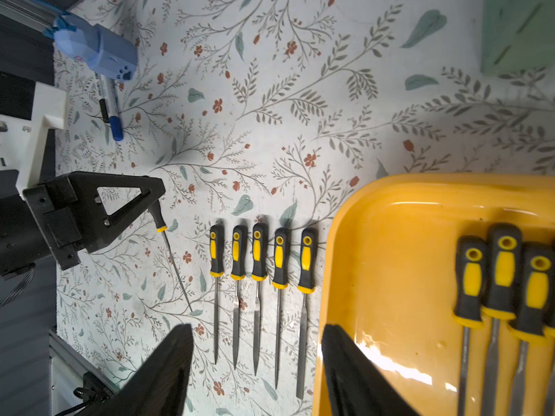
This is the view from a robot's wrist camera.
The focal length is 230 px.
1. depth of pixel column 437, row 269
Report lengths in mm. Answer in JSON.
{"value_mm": 201}
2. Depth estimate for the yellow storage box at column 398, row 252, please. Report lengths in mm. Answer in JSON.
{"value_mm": 211}
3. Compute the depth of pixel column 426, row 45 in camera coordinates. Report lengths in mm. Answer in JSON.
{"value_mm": 199}
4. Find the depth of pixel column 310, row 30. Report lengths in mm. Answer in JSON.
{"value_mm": 240}
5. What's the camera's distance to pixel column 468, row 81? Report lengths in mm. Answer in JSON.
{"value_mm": 189}
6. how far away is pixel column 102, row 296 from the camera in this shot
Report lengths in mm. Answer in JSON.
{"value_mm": 444}
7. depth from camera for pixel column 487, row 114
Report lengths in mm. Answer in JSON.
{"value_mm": 185}
